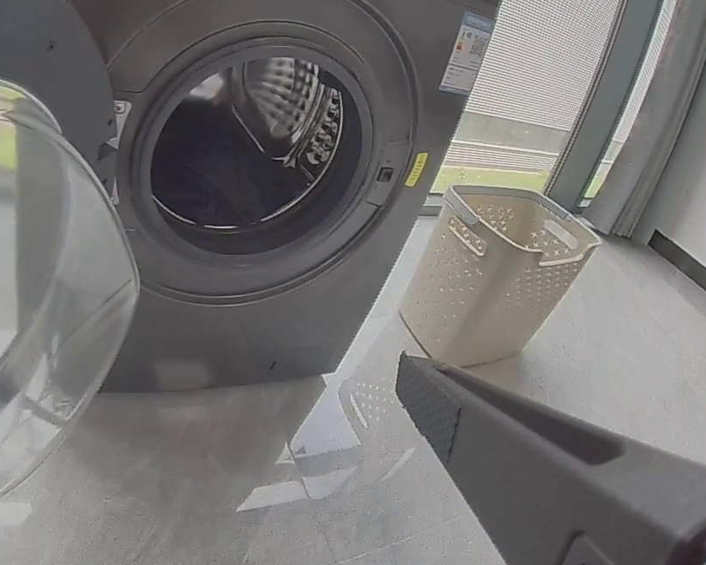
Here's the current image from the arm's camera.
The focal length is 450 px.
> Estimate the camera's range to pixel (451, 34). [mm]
540 millimeters
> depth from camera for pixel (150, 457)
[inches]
26.2 inches
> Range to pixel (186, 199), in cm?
60.9 centimeters
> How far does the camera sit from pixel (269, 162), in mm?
663 millimeters
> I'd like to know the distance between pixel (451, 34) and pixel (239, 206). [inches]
14.9 inches
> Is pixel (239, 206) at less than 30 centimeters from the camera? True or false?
false
